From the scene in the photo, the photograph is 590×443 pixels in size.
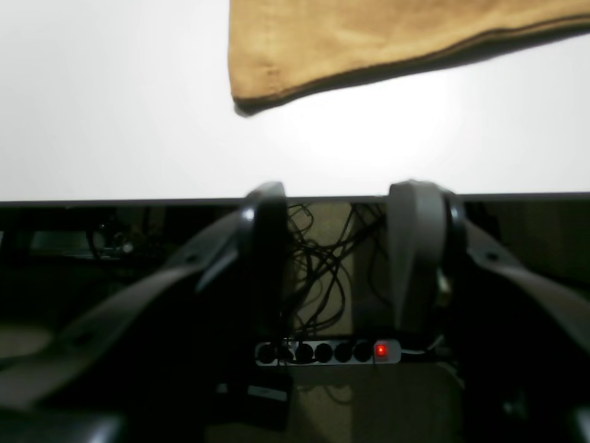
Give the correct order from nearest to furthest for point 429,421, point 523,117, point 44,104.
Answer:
point 523,117, point 44,104, point 429,421

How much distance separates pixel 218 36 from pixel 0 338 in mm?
1203

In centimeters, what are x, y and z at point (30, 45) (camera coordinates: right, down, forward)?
(-12.9, -8.6, 19.6)

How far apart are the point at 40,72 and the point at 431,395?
85.8 cm

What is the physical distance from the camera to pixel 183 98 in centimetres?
16.5

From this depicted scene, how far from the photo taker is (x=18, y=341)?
1026mm

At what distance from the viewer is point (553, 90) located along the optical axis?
126 millimetres

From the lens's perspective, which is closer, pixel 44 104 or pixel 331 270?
pixel 44 104

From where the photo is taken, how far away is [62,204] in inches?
6.69

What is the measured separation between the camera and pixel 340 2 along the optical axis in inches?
6.06

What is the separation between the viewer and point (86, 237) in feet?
2.132

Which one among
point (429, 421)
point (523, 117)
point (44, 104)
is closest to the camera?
point (523, 117)

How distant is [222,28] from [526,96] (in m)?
0.132

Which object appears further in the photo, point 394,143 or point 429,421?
point 429,421

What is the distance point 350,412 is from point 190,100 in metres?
0.828

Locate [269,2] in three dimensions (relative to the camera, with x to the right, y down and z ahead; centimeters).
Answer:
(-1.1, -9.6, 16.1)

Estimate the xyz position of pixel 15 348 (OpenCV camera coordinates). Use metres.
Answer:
(-0.712, 0.328, 1.024)

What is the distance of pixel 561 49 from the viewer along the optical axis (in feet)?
0.420

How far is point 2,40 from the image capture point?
0.203 meters

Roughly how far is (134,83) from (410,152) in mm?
127

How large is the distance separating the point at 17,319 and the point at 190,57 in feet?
3.767

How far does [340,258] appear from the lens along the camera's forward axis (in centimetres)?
86.0

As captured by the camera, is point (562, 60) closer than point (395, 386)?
Yes
